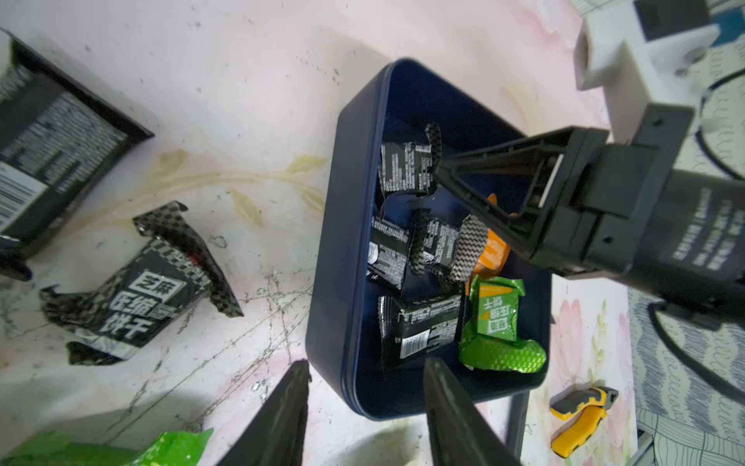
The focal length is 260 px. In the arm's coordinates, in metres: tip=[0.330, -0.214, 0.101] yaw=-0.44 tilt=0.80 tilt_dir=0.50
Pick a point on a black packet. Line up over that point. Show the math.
Black packet: at (404, 171)
Going straight down, the gripper lands at: (298, 329)
Offset right in the image ≈ 0.060 m
Offset up in the image ≈ 0.098 m
Image right, in the arm's axes = (cos(yaw), sin(yaw)) = (cos(-0.44), sin(-0.44)) = (0.905, -0.426)
Image up, in the arm's axes = (-sin(yaw), cos(yaw)) = (0.426, 0.905)
Move = offset right × image right + offset up × image up = 0.060 × (0.905, -0.426) + 0.098 × (0.426, 0.905) = (0.096, 0.063) m
Target = tip + move = (0.330, -0.214) + (0.096, 0.063) = (0.426, -0.151) m
Distance to move = √(0.096² + 0.063²) = 0.115 m
Lined up already (within 0.02 m)? 0.115 ≥ 0.02, so no
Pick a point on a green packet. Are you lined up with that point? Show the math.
Green packet: at (497, 323)
Going straight down, the gripper lands at: (298, 329)
Offset right in the image ≈ 0.164 m
Offset up in the image ≈ -0.008 m (measured parallel to the ground, though from here the point appears above the landing spot)
Image right, in the arm's axes = (cos(yaw), sin(yaw)) = (cos(-0.44), sin(-0.44)) = (0.905, -0.426)
Image up, in the arm's axes = (-sin(yaw), cos(yaw)) = (0.426, 0.905)
Move = offset right × image right + offset up × image up = 0.164 × (0.905, -0.426) + (-0.008) × (0.426, 0.905) = (0.145, -0.077) m
Target = tip + move = (0.330, -0.214) + (0.145, -0.077) = (0.475, -0.291) m
Distance to move = √(0.145² + (-0.077)²) = 0.164 m
Lined up (within 0.02 m)? 0.164 ≥ 0.02, so no
